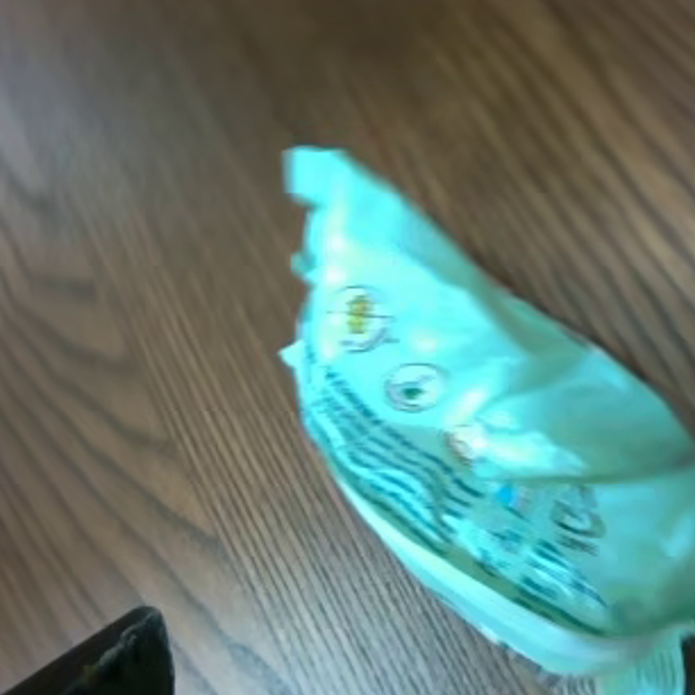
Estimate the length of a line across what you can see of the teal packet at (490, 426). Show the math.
Physical size ≈ 5.7 cm
Edges: (397, 556), (562, 327)
Size in the image = sqrt((562 - 397)^2 + (556 - 327)^2) = 282 px
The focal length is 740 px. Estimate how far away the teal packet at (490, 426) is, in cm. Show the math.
Distance from the camera = focal length * physical size / size in the image = 740 * 5.7 / 282 = 15.0 cm
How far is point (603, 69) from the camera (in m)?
0.187
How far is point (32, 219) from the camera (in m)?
0.255
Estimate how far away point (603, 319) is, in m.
0.181
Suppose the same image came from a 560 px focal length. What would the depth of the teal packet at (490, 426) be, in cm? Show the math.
Distance from the camera = focal length * physical size / size in the image = 560 * 5.7 / 282 = 11.3 cm
